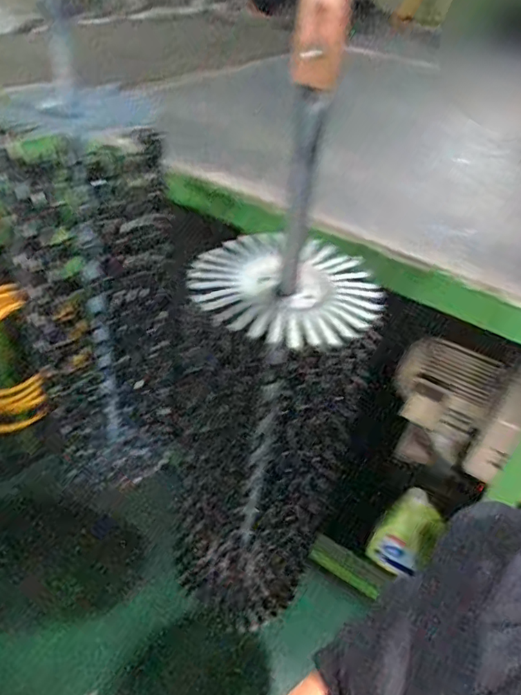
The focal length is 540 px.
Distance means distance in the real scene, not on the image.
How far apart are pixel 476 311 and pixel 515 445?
56.1 centimetres

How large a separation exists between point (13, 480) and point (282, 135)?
113.9 cm

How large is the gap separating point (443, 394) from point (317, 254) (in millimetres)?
862

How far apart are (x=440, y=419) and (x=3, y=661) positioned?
1297 mm

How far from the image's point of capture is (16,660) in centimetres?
141.0

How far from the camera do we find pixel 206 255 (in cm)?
64.5

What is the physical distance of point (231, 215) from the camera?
99.5 centimetres

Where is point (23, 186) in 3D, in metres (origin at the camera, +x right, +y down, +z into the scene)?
(-0.286, -0.195, 0.651)

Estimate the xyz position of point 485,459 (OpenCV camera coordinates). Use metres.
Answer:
(0.512, 0.254, 1.227)

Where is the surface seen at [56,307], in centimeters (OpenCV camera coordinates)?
(-29.7, -5.9, 78.4)

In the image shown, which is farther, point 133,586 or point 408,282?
point 133,586

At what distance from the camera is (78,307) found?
0.78m

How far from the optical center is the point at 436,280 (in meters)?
0.79

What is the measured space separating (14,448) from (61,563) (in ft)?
1.13

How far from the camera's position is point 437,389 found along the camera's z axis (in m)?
1.37

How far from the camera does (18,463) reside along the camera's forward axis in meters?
1.47

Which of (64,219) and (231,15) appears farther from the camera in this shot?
(231,15)

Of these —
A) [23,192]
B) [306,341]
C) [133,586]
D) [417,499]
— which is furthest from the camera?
[133,586]

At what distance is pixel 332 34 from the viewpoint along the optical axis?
16.98 inches

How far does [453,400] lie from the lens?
137.9 cm

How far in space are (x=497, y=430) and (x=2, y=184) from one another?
3.596 feet

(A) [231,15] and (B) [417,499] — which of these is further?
(A) [231,15]

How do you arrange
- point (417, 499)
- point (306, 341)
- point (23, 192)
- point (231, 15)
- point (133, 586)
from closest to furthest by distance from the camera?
point (306, 341)
point (23, 192)
point (417, 499)
point (133, 586)
point (231, 15)
